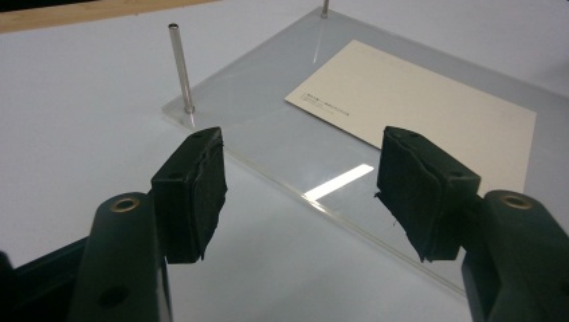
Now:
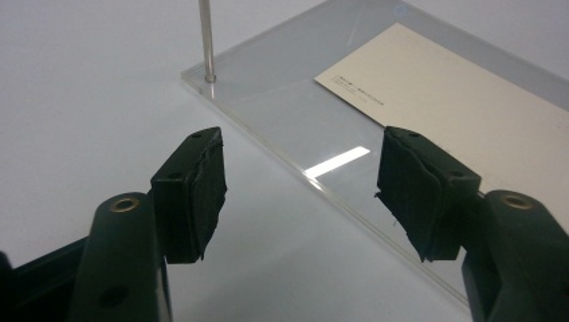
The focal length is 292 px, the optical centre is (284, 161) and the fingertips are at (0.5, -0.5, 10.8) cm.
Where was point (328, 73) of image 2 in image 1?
[296, 92]
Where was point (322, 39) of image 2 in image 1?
[289, 61]
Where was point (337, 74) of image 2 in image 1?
[305, 92]
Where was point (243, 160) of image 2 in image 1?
[233, 183]
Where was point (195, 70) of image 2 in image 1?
[174, 103]
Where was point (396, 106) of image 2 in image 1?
[362, 115]
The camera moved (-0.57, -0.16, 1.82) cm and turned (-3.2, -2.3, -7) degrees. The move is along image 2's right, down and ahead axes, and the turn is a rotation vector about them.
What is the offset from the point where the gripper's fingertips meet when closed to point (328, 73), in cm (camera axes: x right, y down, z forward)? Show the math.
Match in image 1: (296, 92)
Lens distortion: small, but the parallax is too slight for a reliable depth
Depth by eye ~ 23.2 cm
Right of the camera = (x - centre x) * depth / focal length = (328 - 284) * 23.2 / 292 = 3.5 cm
Down from the camera = (y - centre y) * depth / focal length = (73 - 161) * 23.2 / 292 = -7.0 cm
Offset = (right, down, depth) - fingertips = (3.5, -7.0, 23.2) - (0.5, -0.5, 10.8) = (3.0, -6.5, 12.4) cm
Between the fingers? no
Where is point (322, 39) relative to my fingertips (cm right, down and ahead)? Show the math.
Match in image 1: (289, 61)
Lens distortion: small
Corrected for the turn = (289, 61) rotated by (3.2, 2.3, 7) degrees = (314, 44)
Parallax in x = 314 - 322 = -8 px, too small to triangulate
Depth by eye ~ 26.0 cm
Right of the camera = (x - centre x) * depth / focal length = (322 - 284) * 26.0 / 292 = 3.4 cm
Down from the camera = (y - centre y) * depth / focal length = (39 - 161) * 26.0 / 292 = -10.9 cm
Offset = (right, down, depth) - fingertips = (3.4, -10.9, 26.0) - (0.5, -0.5, 10.8) = (2.9, -10.4, 15.2) cm
Between the fingers? no
